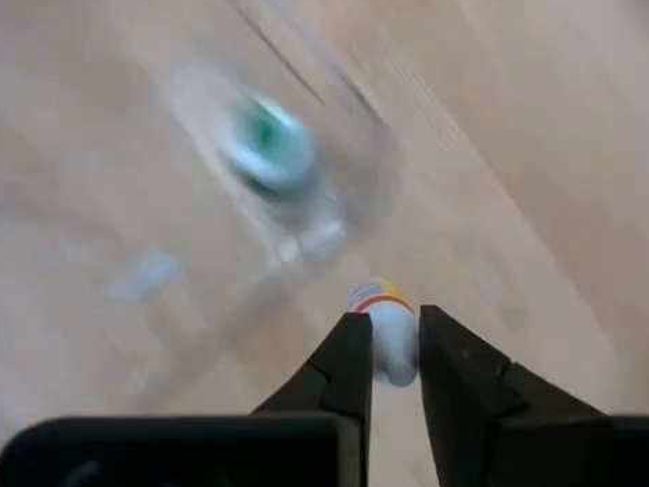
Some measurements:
Input: I'd like to know the distance between the small white bottle seen at column 388, row 335 and the spot at column 24, row 82. (in millimetres)
Output: 293 mm
Input: How far is the small white bottle seen at column 388, row 335 from me, looking through this camera? (in millimetres)
Output: 102 mm
Input: What is the distance between the camera and the spot at column 197, row 96? (in millimetres)
Output: 279 mm
Input: Looking at this photo, would you say the spot at column 512, row 382 is nearer to the camera than the spot at column 0, row 93? (yes/no)
Output: yes
Input: How far away does the spot at column 525, row 320 sit from the point where this was shot? (in millimetres)
Output: 257 mm
Input: The spot at column 266, row 417 vs the spot at column 24, row 82: is the first one farther from the camera? (yes/no)
Output: no
Input: What is the depth value of the spot at column 181, row 259? (in millimetres)
Output: 267 mm
